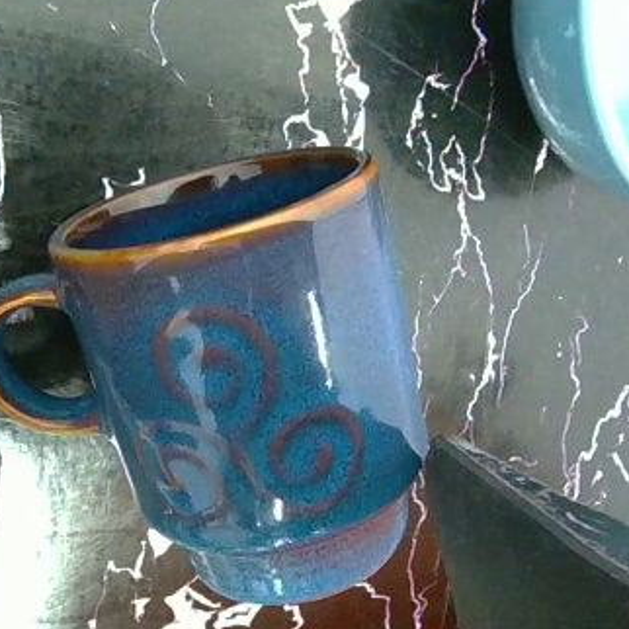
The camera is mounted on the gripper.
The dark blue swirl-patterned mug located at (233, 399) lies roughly 28 millimetres from the fingertips.
